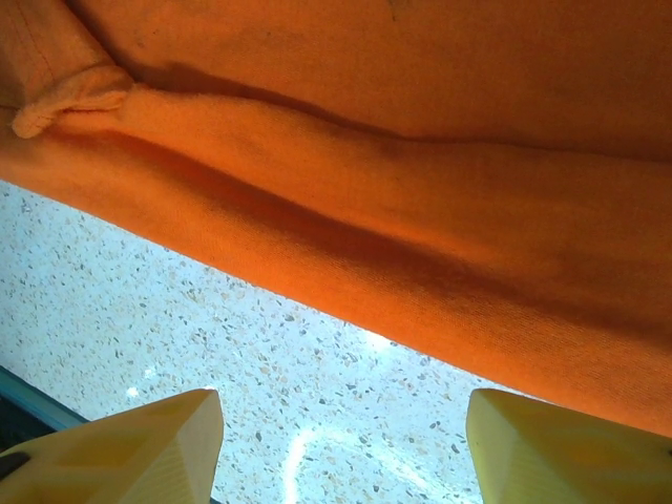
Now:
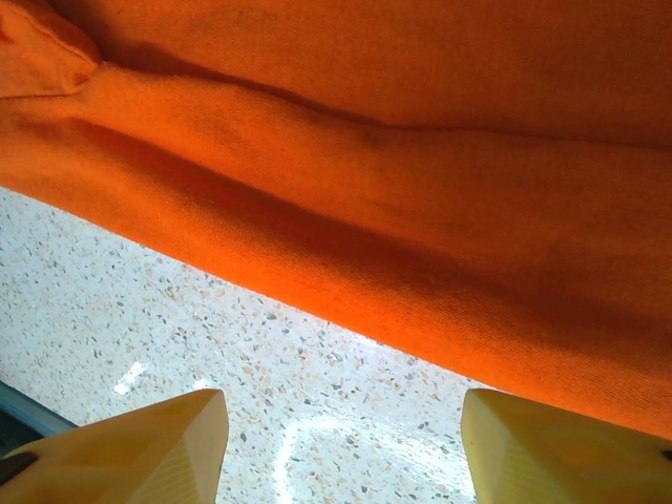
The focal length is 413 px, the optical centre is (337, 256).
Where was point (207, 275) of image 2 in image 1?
[228, 278]
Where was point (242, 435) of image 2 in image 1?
[257, 434]
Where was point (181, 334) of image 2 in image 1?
[201, 335]
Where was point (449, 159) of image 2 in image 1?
[462, 169]
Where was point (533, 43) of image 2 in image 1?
[541, 63]
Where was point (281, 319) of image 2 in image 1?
[299, 321]
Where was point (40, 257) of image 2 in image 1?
[67, 260]
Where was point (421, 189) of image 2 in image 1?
[435, 197]
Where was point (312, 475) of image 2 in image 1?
[325, 474]
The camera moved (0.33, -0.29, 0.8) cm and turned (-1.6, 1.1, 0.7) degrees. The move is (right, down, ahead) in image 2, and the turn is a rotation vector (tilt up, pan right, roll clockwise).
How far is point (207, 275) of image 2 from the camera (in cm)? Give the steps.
Same point in image 1: (228, 278)
Lens distortion: small
With the camera's turn undone = (228, 278) rotated by (1.6, -1.1, -0.7) degrees = (220, 268)
Parallax in x = 220 - 207 = 13 px
Pixels from centre = 220 - 337 = -117 px
Depth = (focal length × move right - pixels from centre × move ahead) / parallax = (413 × 0.33 - (-117) × 0.8) / 13 = (136.29 - (-93.6)) / 13 = 229.89 / 13 = 17.7 cm
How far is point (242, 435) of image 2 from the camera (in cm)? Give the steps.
Same point in image 1: (257, 434)
Lens distortion: small
With the camera's turn undone = (257, 434) rotated by (1.6, -1.1, -0.7) degrees = (252, 422)
Parallax in y = 422 - 435 = -13 px
Pixels from centre = 422 - 256 = 166 px
Depth = (focal length × move down - pixels from centre × move ahead) / parallax = (413 × (-0.29) - 166 × 0.8) / (-13) = (-119.77 - 132.8) / (-13) = -252.57 / (-13) = 19.4 cm
